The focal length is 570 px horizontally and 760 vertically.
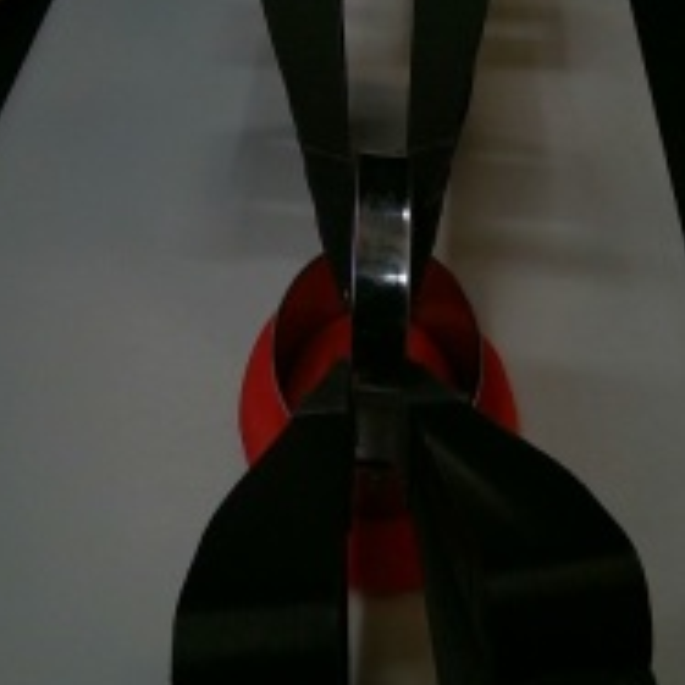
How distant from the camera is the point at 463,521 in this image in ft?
0.28

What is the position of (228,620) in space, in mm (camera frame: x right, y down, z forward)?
(-14, 26, 72)

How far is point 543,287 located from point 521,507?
4.35 inches

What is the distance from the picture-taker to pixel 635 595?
71 millimetres

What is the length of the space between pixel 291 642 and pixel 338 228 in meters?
0.10

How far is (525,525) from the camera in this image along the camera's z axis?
0.08 metres

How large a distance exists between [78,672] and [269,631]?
10.3cm

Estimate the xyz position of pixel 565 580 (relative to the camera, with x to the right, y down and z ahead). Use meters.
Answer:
(0.029, 0.023, 0.072)

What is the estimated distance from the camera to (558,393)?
0.17 metres

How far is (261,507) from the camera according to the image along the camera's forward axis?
3.75 inches

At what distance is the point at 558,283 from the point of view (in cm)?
18.6

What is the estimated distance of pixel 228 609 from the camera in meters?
0.07

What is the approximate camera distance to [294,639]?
0.233 feet

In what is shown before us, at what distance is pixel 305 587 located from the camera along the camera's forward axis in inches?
2.96

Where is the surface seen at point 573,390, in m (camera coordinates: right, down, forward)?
(0.071, 0.011, 0.172)
